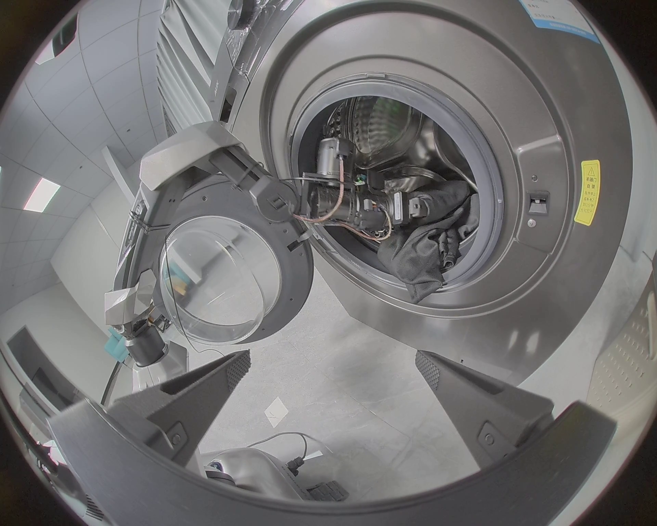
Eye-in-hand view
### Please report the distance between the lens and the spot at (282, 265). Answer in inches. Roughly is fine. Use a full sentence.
Relative to the camera, the spot at (282, 265) sits at a depth of 16 in.

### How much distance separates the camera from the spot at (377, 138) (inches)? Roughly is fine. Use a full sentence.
The spot at (377, 138) lies at roughly 16 in from the camera.

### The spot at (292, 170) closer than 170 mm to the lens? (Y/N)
N.

